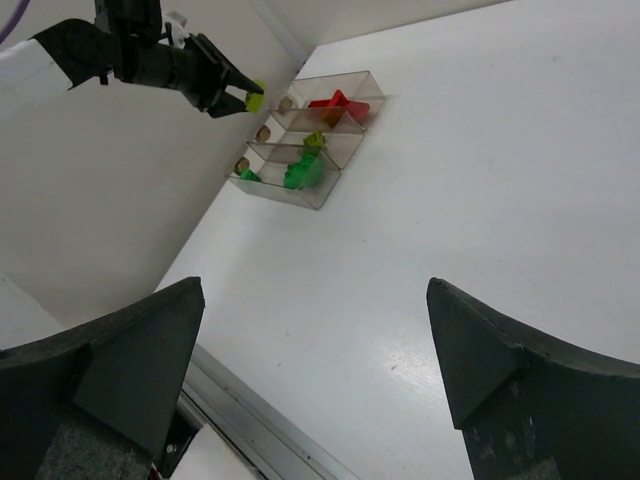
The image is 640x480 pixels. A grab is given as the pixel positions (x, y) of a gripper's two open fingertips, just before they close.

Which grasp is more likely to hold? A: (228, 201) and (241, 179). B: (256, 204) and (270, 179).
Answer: B

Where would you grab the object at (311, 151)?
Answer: [[259, 202], [276, 183]]

